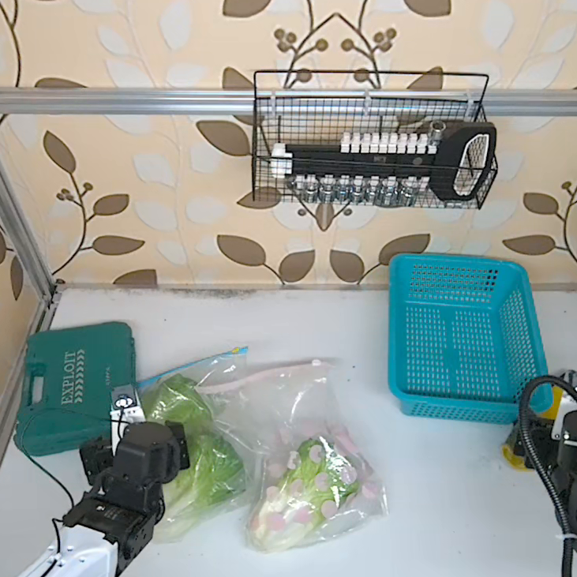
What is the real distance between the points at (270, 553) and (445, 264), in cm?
64.0
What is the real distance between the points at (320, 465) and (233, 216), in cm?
52.6
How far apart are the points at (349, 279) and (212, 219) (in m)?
0.322
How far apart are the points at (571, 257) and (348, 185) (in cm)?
58.5
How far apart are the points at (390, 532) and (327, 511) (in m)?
0.119
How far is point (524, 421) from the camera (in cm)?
78.0
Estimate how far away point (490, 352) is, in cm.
111.7
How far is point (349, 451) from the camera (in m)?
0.891
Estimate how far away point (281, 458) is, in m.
0.850
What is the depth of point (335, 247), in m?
1.190
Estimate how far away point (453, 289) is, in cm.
117.0
